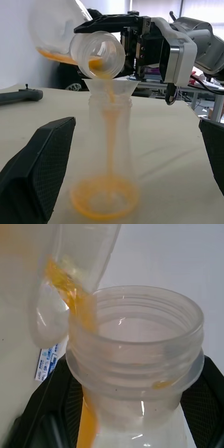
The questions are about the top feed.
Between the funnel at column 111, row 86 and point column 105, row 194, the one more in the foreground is the funnel at column 111, row 86.
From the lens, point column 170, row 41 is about 0.171 metres away.
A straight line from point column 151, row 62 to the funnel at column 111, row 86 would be 0.066 metres long.
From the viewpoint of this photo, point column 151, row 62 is 0.211 metres away.
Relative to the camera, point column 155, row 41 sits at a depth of 0.196 metres.
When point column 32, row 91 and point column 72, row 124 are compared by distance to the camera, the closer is point column 72, row 124.
